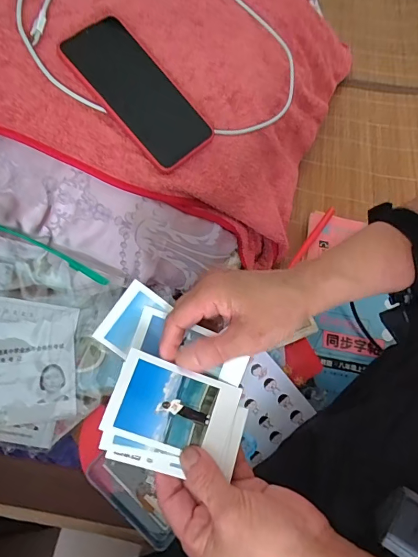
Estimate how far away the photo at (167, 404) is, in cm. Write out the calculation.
Edges: (110, 396), (228, 439)
True size across the view ≈ 8.7 cm
Apparent size = √((228 − 110)² + (439 − 396)²) = 126 px
Focal length ≈ 400 px
Depth = focal length × true size ÷ apparent size = 400 × 8.7 ÷ 126 = 27.6 cm
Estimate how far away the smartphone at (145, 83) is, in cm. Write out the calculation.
Edges: (83, 29), (191, 152)
True size across the view ≈ 16.8 cm
Apparent size = √((191 − 83)² + (152 − 29)²) = 164 px
Depth = focal length × true size ÷ apparent size = 400 × 16.8 ÷ 164 = 41.0 cm
